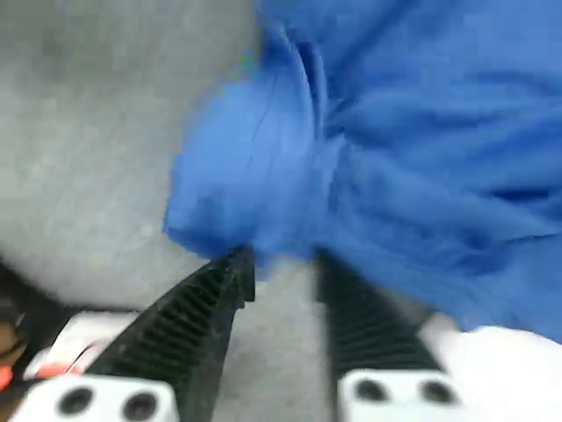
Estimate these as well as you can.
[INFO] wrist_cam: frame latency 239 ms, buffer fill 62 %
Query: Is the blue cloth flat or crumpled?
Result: The blue cloth is crumpled.
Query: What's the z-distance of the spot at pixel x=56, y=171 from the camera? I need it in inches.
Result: 8.1 inches.
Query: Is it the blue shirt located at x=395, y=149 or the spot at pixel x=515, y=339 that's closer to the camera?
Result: The blue shirt located at x=395, y=149.
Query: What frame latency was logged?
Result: 239 ms
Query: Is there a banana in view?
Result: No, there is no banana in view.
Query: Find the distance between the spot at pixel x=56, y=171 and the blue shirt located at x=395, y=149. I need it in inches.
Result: 6.8 inches.
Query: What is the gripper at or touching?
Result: The edge of a blue cloth
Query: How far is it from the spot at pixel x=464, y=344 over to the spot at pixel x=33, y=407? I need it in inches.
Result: 9.4 inches.
